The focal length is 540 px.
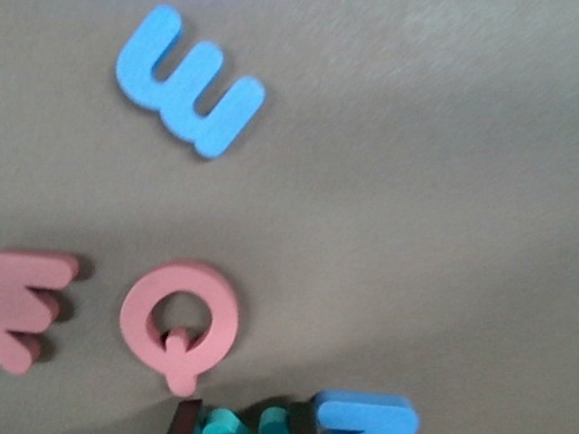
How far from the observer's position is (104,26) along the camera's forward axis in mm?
142

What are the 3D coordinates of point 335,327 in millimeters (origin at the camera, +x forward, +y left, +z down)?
(162, -14, 34)

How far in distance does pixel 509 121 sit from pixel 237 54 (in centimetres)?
8.1

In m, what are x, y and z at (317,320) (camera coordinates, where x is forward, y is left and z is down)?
(0.161, -0.009, 0.031)

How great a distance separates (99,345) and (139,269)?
26 millimetres

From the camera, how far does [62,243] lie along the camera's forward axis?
5.88 inches

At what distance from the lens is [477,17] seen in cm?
15.2

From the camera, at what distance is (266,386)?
162 mm

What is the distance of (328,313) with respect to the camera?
16.1 cm

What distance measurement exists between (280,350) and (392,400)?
38mm

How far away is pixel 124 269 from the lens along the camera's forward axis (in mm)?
152

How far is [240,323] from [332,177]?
0.051 metres

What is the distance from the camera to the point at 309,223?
15.6 cm

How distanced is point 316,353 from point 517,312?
0.213ft

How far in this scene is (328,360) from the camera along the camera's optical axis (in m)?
0.163

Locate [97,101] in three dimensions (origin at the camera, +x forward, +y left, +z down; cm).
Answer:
(14.5, 5.2, -3.1)

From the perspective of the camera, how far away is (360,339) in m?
0.163

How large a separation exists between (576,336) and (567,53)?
8.8 cm
